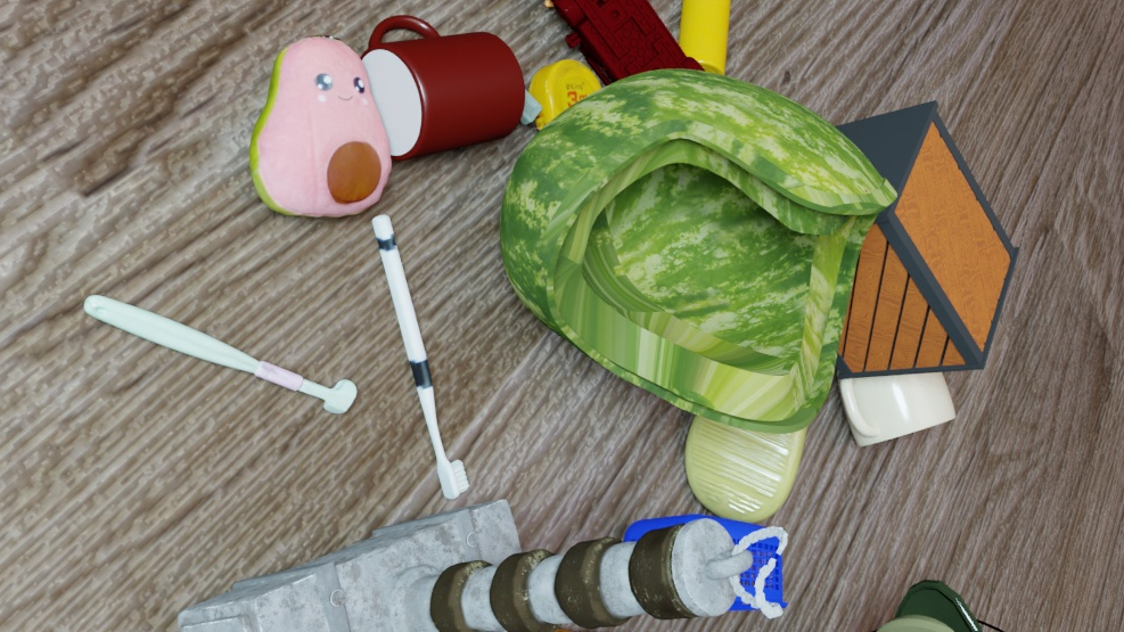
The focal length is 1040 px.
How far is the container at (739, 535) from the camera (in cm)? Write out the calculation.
Edges: (623, 540), (782, 569)
Actual span ~ 11.9 cm
Apparent span = sqrt((782 - 623)**2 + (569 - 540)**2) = 162 px
Depth = focal length * actual span / apparent span = 1040 * 11.9 / 162 = 76.4 cm
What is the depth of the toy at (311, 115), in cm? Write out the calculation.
Edges: (320, 36), (320, 217)
Actual span ~ 10.7 cm
Apparent span = 217 - 36 = 181 px
Depth = focal length * actual span / apparent span = 1040 * 10.7 / 181 = 61.5 cm
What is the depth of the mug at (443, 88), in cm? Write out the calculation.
Edges: (371, 83), (524, 83)
Actual span ~ 10.0 cm
Apparent span = 524 - 371 = 153 px
Depth = focal length * actual span / apparent span = 1040 * 10.0 / 153 = 68.0 cm
